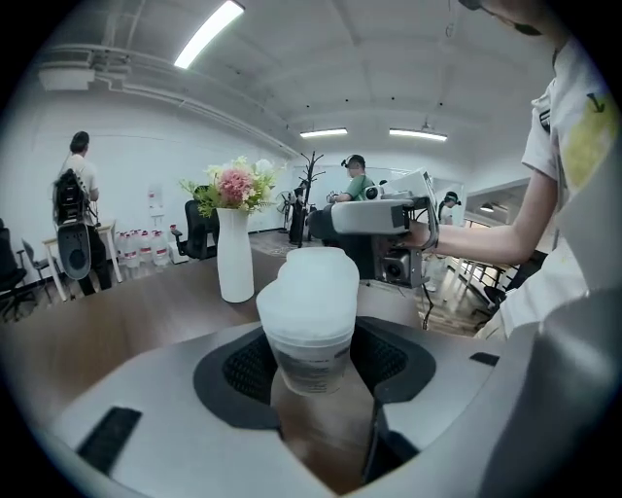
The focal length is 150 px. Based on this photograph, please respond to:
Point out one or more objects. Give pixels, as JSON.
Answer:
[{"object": "swab container", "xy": [308, 335]}]

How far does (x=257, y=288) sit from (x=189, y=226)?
53.96 inches

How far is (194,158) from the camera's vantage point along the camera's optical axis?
7.087 feet

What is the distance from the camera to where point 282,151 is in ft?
14.311

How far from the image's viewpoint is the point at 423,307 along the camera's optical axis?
61.26 inches

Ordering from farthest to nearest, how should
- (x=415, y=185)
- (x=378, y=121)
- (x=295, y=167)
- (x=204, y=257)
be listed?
1. (x=295, y=167)
2. (x=378, y=121)
3. (x=204, y=257)
4. (x=415, y=185)

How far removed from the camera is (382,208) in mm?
110

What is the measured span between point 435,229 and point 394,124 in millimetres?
4604

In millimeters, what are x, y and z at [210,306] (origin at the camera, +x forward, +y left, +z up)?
(306, 251, -145)

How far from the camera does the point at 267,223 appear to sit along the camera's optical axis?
448.1 centimetres

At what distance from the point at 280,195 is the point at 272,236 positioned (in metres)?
1.498

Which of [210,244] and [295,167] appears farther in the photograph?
[295,167]

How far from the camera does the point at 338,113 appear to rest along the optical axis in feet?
9.650

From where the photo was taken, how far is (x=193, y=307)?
28.8cm

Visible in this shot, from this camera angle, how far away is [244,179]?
0.787 ft

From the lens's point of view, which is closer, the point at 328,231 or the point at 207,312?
the point at 328,231

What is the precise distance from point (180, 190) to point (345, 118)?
13.835 feet

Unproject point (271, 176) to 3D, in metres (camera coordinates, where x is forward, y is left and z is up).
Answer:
(0.323, 0.097, 0.171)
